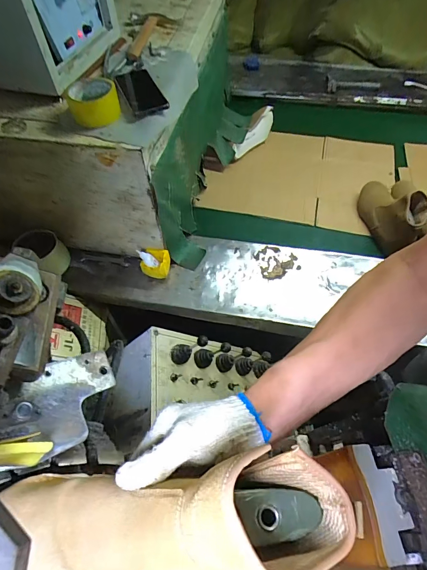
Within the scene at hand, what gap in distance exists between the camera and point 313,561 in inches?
8.82

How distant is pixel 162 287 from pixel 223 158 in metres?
0.548

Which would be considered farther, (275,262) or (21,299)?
(275,262)

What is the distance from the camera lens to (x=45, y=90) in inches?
28.32

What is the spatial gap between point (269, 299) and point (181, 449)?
58.8 cm

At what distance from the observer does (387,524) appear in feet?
1.078

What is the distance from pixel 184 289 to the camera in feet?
2.816

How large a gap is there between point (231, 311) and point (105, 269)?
1.192ft

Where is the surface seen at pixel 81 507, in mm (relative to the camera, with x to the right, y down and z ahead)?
(-106, 179, 275)

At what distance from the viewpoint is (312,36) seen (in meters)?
1.839

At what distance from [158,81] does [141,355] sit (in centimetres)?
60.5

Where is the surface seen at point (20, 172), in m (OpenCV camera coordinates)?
(-0.419, -0.245, 0.744)

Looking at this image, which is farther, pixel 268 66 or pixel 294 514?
pixel 268 66

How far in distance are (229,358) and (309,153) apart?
0.781m

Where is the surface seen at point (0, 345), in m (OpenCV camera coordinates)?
(-0.158, 0.045, 0.255)

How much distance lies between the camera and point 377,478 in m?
0.351

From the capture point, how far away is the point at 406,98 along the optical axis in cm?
123.4

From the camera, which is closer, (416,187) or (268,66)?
(416,187)

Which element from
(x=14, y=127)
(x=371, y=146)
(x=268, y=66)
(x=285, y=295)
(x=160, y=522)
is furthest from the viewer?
(x=268, y=66)

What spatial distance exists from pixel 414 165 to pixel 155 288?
89.8 cm

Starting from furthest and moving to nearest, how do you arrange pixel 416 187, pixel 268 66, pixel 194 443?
pixel 268 66 → pixel 416 187 → pixel 194 443

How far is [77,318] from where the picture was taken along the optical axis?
87.1 cm

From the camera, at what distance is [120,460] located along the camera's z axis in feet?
1.193
